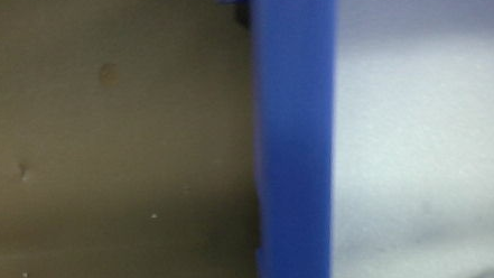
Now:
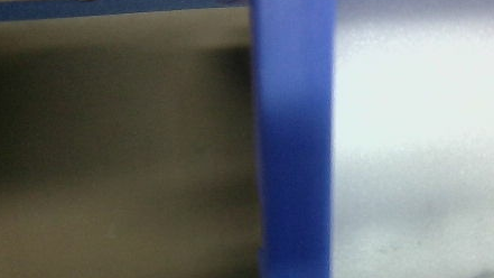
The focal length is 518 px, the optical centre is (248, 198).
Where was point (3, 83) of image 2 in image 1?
out of view
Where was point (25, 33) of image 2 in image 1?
out of view
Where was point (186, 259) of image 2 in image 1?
out of view
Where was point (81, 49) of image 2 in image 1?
out of view
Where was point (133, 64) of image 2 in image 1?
out of view
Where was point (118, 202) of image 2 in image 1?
out of view
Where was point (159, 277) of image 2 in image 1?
out of view
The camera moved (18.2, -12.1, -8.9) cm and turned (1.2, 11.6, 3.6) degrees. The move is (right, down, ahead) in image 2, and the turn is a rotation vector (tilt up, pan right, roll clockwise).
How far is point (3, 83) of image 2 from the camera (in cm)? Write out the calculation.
Same point in image 1: out of view, so can't triangulate
Depth ≈ 28.0 cm
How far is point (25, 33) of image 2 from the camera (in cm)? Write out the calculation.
Same point in image 1: out of view, so can't triangulate
Depth ≈ 27.6 cm
